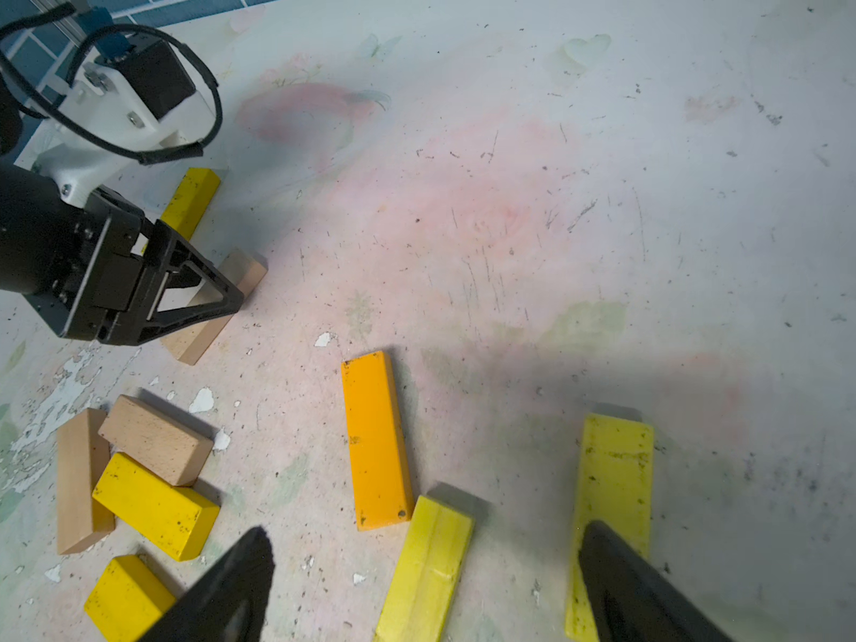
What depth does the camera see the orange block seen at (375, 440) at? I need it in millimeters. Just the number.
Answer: 203
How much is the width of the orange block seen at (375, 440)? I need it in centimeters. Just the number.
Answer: 3.2
